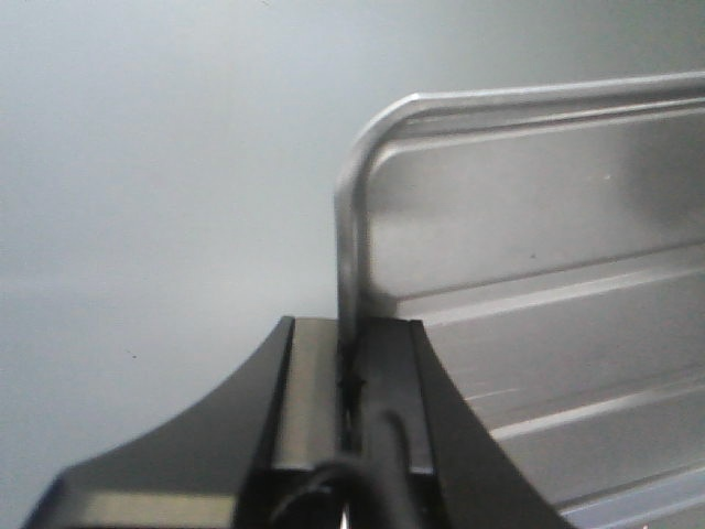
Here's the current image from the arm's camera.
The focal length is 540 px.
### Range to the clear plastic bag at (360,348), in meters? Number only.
Not in frame

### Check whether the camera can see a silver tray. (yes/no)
Yes

